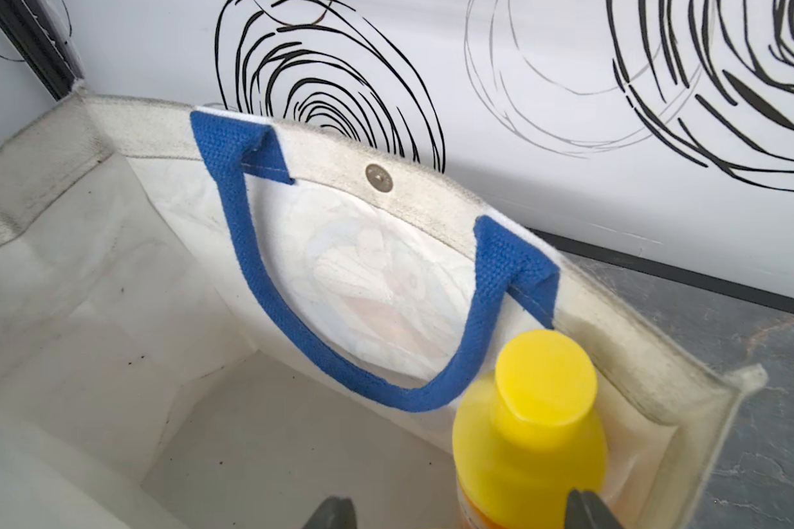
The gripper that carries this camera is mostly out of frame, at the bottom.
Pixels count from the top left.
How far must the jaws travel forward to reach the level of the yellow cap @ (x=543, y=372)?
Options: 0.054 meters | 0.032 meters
0.032 meters
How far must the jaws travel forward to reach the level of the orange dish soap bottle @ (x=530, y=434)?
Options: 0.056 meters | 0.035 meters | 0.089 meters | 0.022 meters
0.022 meters
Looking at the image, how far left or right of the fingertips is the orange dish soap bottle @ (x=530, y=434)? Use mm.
right by 18 millimeters
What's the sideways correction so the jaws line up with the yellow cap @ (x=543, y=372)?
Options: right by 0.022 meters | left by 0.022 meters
right by 0.022 meters
